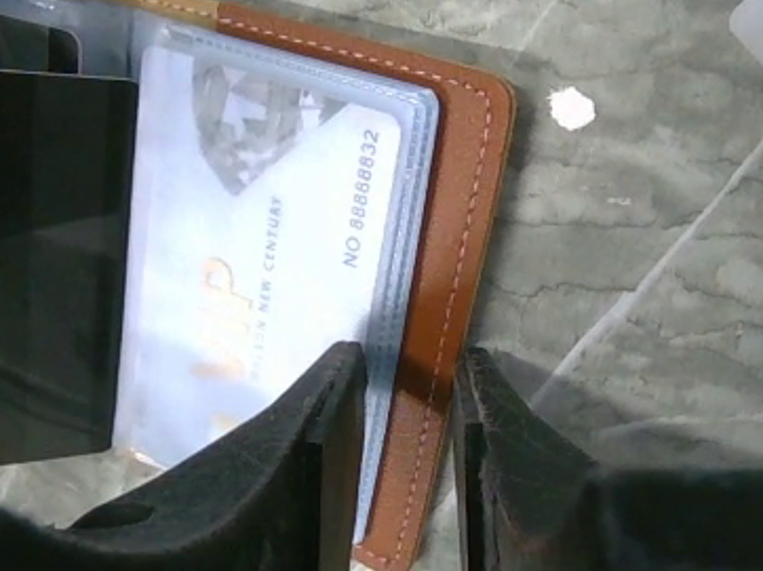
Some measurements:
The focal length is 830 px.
The gripper needs to line up with the brown card holder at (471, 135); what side-to-side move does that take? In mm, please. Answer: Right by 8 mm.
Forward distance along the tool axis, fingertips to the brown card holder? In mm, please. Answer: About 21 mm.
